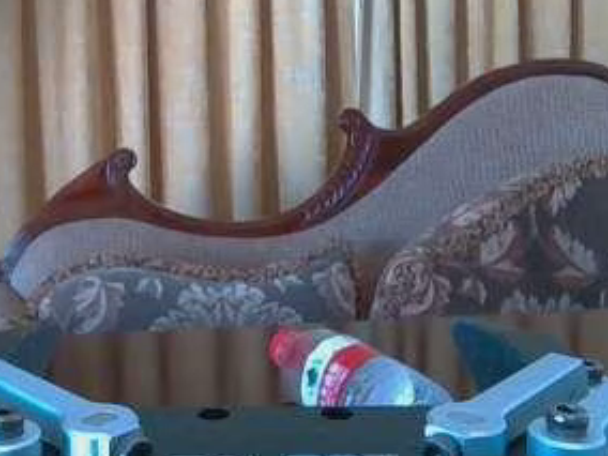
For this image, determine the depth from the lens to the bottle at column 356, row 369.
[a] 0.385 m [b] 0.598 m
[b] 0.598 m

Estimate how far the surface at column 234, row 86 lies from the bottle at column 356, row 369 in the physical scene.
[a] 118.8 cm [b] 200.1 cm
[b] 200.1 cm

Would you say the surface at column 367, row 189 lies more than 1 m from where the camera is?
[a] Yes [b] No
[a] Yes

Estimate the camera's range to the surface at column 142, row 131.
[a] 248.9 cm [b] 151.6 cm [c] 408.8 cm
[a] 248.9 cm

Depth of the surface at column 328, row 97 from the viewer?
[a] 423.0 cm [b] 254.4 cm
[b] 254.4 cm

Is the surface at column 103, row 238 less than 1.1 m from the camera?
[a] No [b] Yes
[a] No

